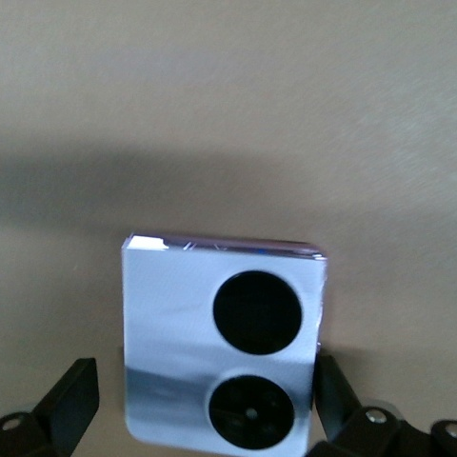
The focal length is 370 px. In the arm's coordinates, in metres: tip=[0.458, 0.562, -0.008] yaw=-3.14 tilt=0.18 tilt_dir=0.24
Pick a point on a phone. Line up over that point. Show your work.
Phone: pixel (224, 343)
Where the gripper would land: (206, 364)
Offset right in the image ≈ 0.013 m
Offset up in the image ≈ 0.022 m
Image right, in the arm's axes = (cos(yaw), sin(yaw)) = (cos(-3.14), sin(-3.14)) = (-1.000, -0.002)
Image up, in the arm's axes = (-sin(yaw), cos(yaw)) = (0.002, -1.000)
Move = offset right × image right + offset up × image up = 0.013 × (-1.000, -0.002) + 0.022 × (0.002, -1.000) = (-0.013, -0.022) m
Goal = tip + move = (0.458, 0.562) + (-0.013, -0.022) = (0.445, 0.540) m
Length of the move = √((-0.013)² + (-0.022)²) = 0.026 m
Lined up to begin with (within 0.02 m)? 0.026 ≥ 0.02, so no
